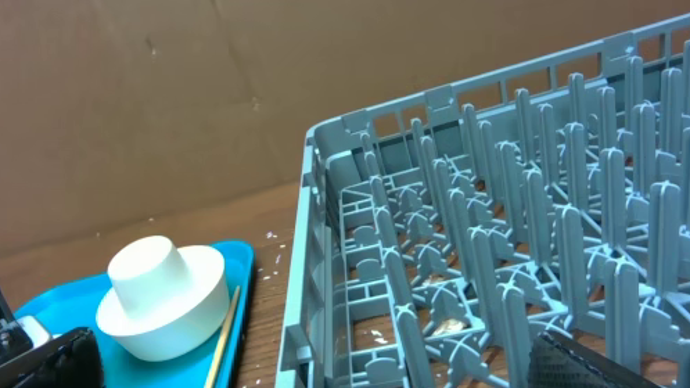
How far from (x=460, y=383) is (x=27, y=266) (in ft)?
2.176

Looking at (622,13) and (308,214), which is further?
(622,13)

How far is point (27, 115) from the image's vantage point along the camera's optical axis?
0.602m

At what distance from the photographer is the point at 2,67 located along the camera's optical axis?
571 millimetres

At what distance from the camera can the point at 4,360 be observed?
0.237 metres

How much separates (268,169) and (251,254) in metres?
0.202

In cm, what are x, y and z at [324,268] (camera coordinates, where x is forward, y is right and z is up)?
(31.4, -1.4, -5.2)

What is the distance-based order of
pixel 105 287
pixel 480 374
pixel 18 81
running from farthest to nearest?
pixel 18 81 → pixel 105 287 → pixel 480 374

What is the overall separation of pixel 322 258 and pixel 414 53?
0.352m

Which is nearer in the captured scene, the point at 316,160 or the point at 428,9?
the point at 316,160

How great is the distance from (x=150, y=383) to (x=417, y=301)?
0.744 ft

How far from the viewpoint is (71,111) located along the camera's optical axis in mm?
600

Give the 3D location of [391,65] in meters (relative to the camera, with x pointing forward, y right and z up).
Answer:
(0.575, 0.058, 0.163)

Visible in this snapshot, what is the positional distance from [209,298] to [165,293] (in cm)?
3.6

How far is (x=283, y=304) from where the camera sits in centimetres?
40.6

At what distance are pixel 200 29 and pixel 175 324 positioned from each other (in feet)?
1.225

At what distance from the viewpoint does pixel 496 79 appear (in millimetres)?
496

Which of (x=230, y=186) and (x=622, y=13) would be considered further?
(x=230, y=186)

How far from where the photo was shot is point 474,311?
325 millimetres

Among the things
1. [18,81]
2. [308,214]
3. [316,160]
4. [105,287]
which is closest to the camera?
[308,214]

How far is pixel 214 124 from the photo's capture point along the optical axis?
61.0 cm

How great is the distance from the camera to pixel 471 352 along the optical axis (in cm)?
28.0

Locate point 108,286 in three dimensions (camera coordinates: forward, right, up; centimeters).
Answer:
(51.0, -27.8, -10.9)
